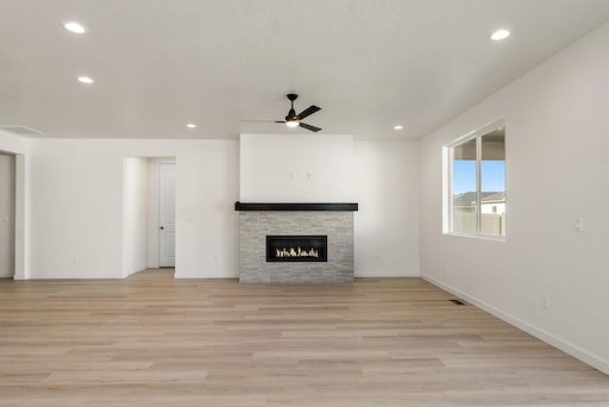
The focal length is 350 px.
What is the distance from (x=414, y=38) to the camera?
2747 mm

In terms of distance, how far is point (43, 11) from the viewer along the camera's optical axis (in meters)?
2.43

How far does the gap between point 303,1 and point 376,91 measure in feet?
6.24

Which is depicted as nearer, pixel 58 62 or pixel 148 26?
pixel 148 26

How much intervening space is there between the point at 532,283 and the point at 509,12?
2487 mm

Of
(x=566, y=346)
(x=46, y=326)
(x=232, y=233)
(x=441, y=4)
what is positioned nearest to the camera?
(x=441, y=4)

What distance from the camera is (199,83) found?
12.4ft

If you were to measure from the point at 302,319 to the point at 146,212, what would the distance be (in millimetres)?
5229

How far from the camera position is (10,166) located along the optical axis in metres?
6.76

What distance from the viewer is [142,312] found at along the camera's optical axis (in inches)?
170

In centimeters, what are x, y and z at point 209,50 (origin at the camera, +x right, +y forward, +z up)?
(-81, 300, 131)

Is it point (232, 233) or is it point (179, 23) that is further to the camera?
point (232, 233)

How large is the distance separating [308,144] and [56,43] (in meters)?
3.99

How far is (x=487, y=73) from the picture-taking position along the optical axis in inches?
136

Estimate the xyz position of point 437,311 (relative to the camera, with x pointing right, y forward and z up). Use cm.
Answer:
(165, 425, -134)

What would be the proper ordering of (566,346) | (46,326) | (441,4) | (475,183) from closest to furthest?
(441,4)
(566,346)
(46,326)
(475,183)

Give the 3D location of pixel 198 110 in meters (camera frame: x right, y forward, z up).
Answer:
(-1.45, 4.78, 1.27)

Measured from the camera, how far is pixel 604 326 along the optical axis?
254 cm

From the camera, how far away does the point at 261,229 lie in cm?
623

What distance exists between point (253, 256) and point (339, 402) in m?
4.19

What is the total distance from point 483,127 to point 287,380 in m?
3.85

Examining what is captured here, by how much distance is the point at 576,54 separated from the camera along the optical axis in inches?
110

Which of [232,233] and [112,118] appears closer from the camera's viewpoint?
[112,118]
